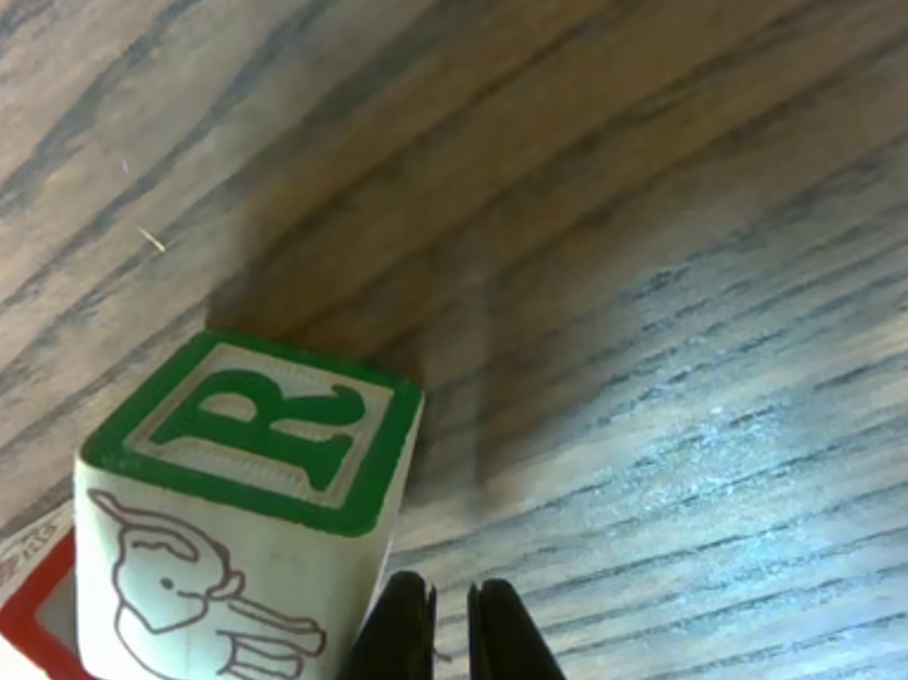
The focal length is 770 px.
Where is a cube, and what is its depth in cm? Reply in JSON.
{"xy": [245, 465], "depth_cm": 7.7}
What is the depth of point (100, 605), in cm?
7.9
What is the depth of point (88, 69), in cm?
8.5
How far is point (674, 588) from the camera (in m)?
0.11
